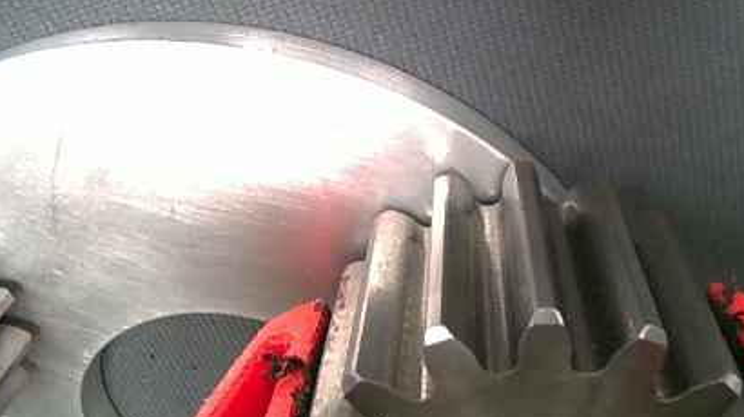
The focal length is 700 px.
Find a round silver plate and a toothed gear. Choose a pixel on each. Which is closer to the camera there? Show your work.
Round silver plate: pixel (158, 169), depth ≈ 8.8 cm
Toothed gear: pixel (532, 405), depth ≈ 6.8 cm
Compare the depths: 6.8 < 8.8
Closer: toothed gear
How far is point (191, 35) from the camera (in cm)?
8.3
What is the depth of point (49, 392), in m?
0.106
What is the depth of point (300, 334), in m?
0.090
